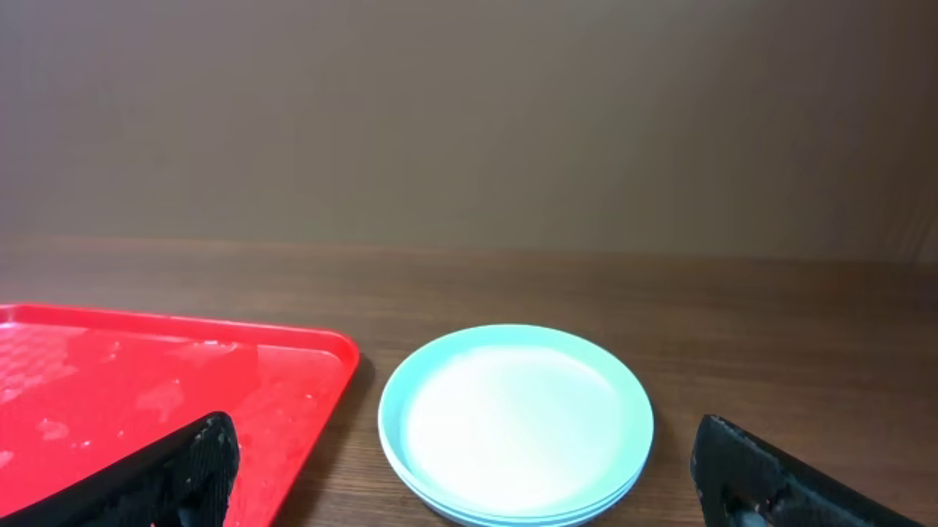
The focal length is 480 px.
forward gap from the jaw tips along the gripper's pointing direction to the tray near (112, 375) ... 242mm
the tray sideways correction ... Left 294mm
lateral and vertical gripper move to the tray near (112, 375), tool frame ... Left 294mm, then down 177mm
